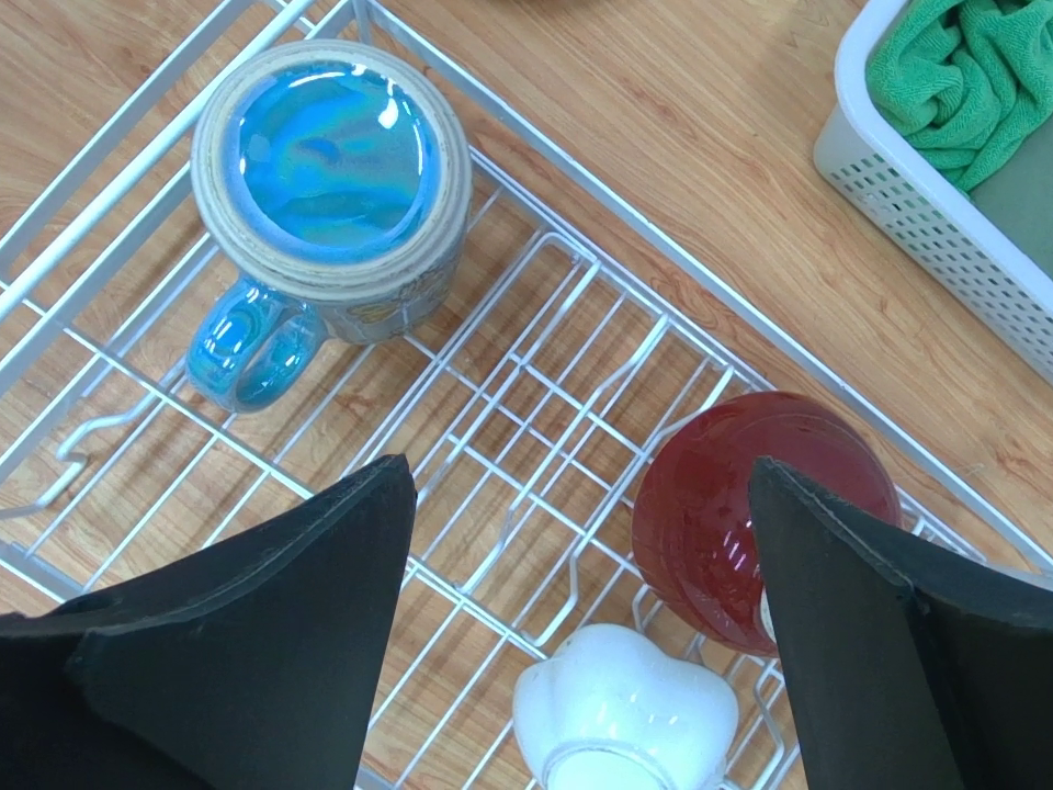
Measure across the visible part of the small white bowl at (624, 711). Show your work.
Physical size ≈ 9.4 cm
Edges: (513, 707), (736, 707)
Size in the image = 736 - 513 = 223 px
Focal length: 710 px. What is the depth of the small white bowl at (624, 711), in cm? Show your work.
Distance = focal length × physical size / size in the image = 710 × 9.4 / 223 = 29.9 cm
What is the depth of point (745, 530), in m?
0.267
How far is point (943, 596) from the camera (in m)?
0.074
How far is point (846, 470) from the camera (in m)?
0.279
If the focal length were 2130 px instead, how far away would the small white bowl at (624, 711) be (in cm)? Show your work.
Distance = focal length × physical size / size in the image = 2130 × 9.4 / 223 = 89.8 cm
